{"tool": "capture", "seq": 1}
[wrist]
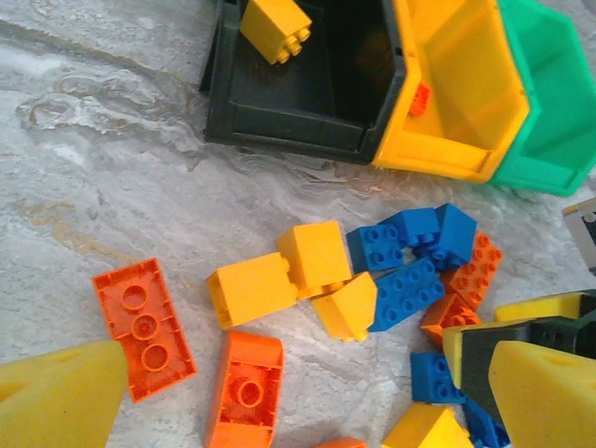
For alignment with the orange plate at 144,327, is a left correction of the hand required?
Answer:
Yes.
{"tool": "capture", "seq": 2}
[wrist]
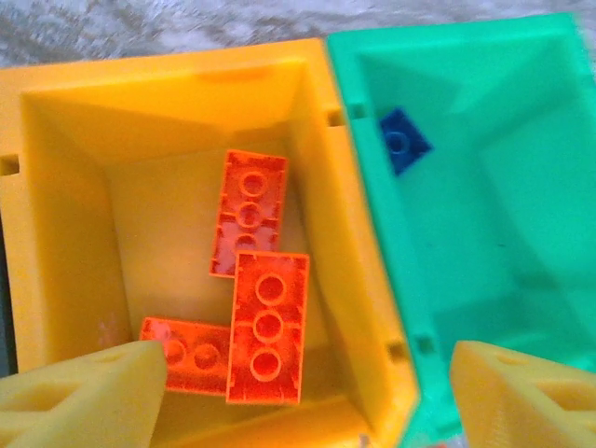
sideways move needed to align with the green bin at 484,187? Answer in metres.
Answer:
Approximately 0.112 meters to the right.
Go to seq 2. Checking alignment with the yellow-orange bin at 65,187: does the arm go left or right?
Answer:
Confirmed: left.
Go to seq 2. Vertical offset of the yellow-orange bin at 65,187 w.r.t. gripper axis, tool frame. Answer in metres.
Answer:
0.024 meters up in the wrist view.
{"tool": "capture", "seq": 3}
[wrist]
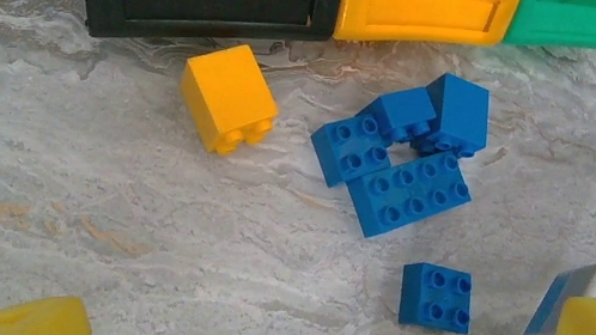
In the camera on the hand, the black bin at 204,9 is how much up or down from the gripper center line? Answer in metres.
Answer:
Just 0.036 meters up.
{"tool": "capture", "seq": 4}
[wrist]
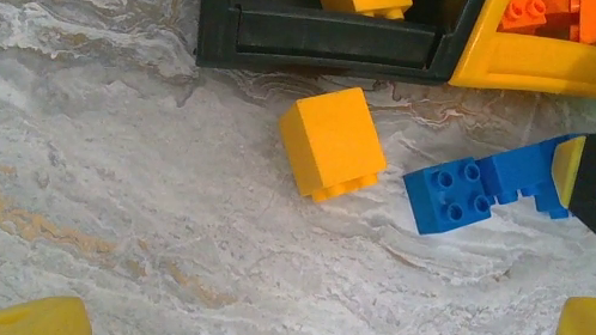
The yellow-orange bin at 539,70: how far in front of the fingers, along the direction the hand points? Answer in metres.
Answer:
Estimated 0.166 meters.
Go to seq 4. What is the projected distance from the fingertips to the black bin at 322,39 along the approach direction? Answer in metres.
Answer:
0.132 meters ahead.
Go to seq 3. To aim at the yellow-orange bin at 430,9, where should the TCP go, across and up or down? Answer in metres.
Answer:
About 0.062 meters to the right and 0.028 meters up.
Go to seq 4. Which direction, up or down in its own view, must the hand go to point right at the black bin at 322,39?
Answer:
In the picture, up.
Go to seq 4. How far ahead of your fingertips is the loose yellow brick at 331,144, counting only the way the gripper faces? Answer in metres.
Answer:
It's 0.110 meters.
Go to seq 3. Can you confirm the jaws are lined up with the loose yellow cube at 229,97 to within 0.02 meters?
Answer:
No.
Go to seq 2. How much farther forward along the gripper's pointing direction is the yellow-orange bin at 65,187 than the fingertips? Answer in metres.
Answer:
Estimated 0.063 meters.
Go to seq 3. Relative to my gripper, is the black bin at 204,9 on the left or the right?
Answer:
That's left.
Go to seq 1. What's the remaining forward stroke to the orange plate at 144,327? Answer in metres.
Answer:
The orange plate at 144,327 is 0.075 meters ahead.
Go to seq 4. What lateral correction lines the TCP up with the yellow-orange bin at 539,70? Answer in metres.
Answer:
0.111 meters to the right to line up with the yellow-orange bin at 539,70.
